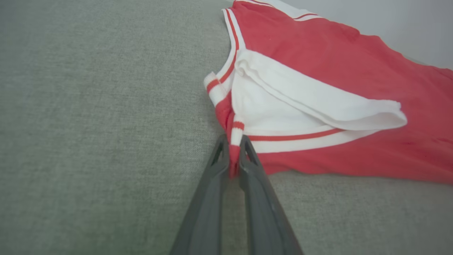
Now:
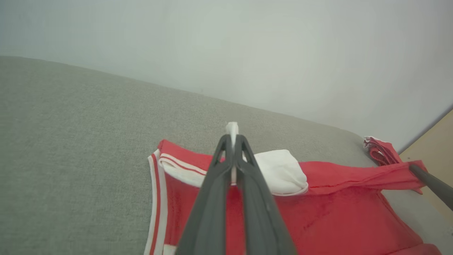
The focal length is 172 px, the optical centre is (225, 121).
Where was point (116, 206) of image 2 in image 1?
[152, 124]
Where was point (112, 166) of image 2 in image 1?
[139, 71]
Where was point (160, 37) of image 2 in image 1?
out of view
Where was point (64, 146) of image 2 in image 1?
[70, 46]
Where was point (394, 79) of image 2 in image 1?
out of view
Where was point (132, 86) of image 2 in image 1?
out of view
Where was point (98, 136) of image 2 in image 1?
[116, 35]
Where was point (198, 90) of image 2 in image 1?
hidden
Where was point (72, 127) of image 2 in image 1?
[80, 24]
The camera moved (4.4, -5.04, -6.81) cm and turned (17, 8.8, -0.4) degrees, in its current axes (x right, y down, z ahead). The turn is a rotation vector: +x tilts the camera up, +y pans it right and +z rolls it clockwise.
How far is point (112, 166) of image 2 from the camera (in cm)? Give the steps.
Match in image 1: (139, 71)
Lens distortion: small
Corrected for the turn = (139, 71) rotated by (-17, -8.8, 0.4) degrees = (108, 121)
Shift in y = 121 - 166 = -45 px
Pixels from centre = 121 - 121 = 0 px
Depth = (focal length * move down - pixels from centre * move ahead) / shift = (172 * (-5.04) - 0 * (-6.81)) / (-45) = (-866.88 - 0) / (-45) = -866.88 / (-45) = 19.3 cm
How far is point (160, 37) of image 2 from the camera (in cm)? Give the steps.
Match in image 1: out of view, so can't triangulate
Depth by eye ~ 47.4 cm
